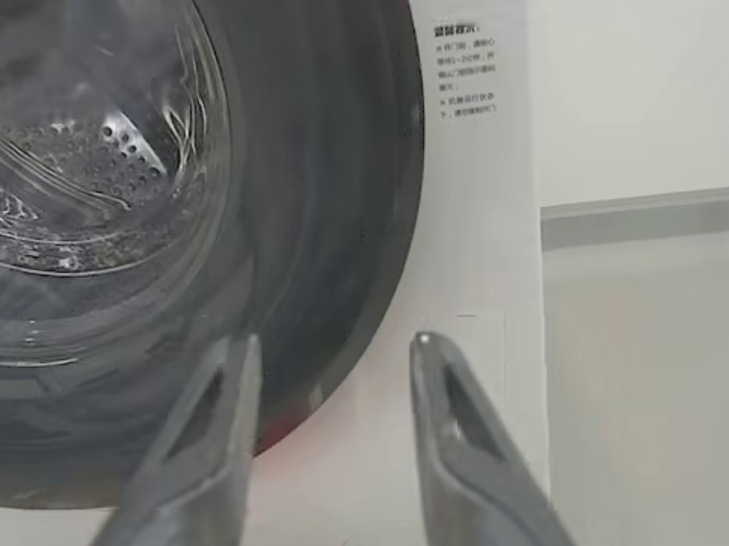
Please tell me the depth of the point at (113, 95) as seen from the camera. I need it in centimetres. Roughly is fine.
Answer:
44 centimetres
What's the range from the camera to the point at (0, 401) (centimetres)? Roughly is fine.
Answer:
45 centimetres
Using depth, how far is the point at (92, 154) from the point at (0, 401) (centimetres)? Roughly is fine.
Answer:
17 centimetres
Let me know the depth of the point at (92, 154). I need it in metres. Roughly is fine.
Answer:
0.46 metres
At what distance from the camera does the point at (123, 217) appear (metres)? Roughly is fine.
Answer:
0.47 metres
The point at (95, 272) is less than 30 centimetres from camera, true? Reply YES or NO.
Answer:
NO
